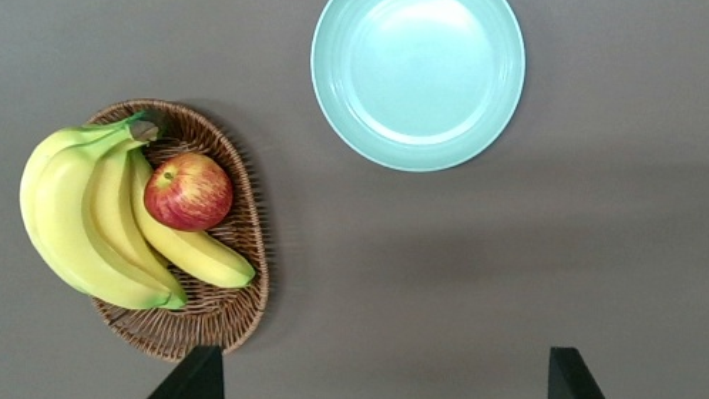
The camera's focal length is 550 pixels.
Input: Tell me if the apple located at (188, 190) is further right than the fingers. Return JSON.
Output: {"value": false}
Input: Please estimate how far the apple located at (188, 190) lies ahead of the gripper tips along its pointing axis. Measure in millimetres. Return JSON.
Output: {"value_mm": 338}
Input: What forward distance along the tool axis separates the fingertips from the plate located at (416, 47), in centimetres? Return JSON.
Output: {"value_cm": 37}
